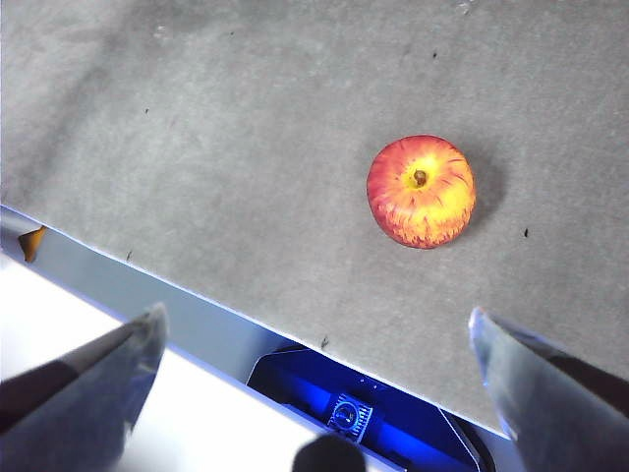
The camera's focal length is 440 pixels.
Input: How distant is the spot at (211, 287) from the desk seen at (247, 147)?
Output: 13.3 centimeters
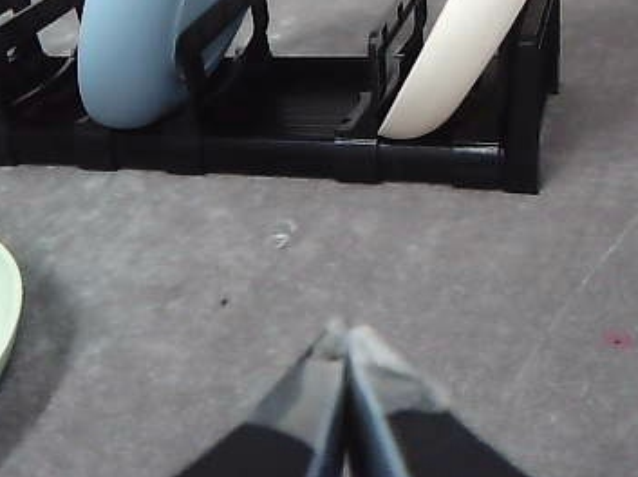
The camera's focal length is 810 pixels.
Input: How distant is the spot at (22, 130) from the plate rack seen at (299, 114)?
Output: 15.9 centimeters
